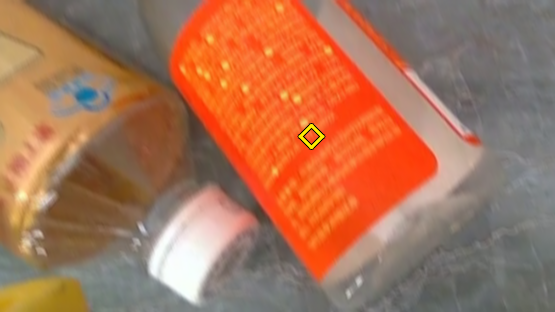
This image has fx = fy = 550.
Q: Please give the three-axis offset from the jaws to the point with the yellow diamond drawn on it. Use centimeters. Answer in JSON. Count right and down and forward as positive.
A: {"right_cm": -0.8, "down_cm": -0.6, "forward_cm": 4.5}
